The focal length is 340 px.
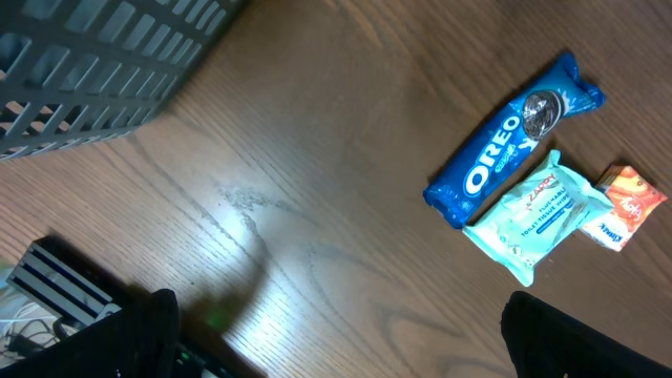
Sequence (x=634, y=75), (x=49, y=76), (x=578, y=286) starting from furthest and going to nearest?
(x=578, y=286), (x=634, y=75), (x=49, y=76)

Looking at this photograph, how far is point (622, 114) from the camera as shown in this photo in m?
0.350

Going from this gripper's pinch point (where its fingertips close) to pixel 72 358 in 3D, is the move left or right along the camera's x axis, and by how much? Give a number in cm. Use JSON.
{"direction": "left", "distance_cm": 4.7}

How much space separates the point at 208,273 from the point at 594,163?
1.430ft

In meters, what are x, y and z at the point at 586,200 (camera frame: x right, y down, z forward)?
(0.234, 0.010, 0.318)

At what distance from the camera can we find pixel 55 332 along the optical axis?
1.225 feet

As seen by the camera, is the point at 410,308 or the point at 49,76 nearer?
the point at 49,76

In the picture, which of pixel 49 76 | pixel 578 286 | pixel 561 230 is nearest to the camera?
pixel 49 76

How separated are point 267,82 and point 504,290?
34.4cm

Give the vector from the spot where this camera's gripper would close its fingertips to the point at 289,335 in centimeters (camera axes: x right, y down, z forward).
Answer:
(-5.6, 13.4, 29.6)

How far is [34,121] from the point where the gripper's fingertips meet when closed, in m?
0.209

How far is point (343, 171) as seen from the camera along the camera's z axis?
36.3 cm

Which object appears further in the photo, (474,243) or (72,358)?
(474,243)

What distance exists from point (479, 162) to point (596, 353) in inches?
11.40

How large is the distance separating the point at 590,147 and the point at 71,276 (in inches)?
22.41

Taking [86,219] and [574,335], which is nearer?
[574,335]

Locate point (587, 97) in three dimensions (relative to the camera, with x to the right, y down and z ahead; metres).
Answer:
(0.236, -0.088, 0.320)

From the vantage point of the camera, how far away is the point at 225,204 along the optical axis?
1.212 feet

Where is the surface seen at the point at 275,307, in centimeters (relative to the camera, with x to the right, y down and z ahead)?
(-7.1, 13.3, 38.6)

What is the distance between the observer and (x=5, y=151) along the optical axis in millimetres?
192

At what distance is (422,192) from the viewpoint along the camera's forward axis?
0.365m

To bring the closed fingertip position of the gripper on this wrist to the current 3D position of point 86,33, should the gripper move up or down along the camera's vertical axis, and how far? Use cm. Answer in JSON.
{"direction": "up", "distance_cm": 11.3}

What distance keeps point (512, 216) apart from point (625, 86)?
0.587 feet

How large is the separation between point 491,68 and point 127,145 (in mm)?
389

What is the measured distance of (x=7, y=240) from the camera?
37.9 centimetres

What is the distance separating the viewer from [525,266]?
33.6 centimetres

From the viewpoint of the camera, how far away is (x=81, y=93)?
203 millimetres
